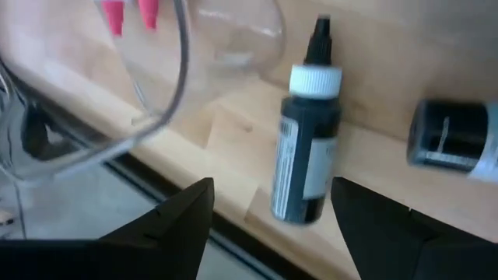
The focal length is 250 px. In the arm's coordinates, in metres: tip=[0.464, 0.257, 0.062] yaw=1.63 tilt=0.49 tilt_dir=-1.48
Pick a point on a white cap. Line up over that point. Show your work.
White cap: at (315, 80)
Spot straight below the gripper: (303, 153)
Gap right in the image ≈ 0.002 m
Gap up in the image ≈ 0.040 m
Image right, in the arm's axes = (cos(yaw), sin(yaw)) = (cos(1.63), sin(1.63)) = (-0.059, 0.998)
Image up, in the arm's axes = (-sin(yaw), cos(yaw)) = (-0.998, -0.059)
Move = gap right × image right + gap up × image up = 0.002 × (-0.059, 0.998) + 0.040 × (-0.998, -0.059) = (-0.040, 0.000) m
New position = tip + move = (0.464, 0.257) + (-0.040, 0.000) = (0.424, 0.257) m
Distance to move = √((-0.040)² + 0.000²) = 0.040 m
Lined up before the move (within 0.02 m)? 0.040 ≥ 0.02, so no
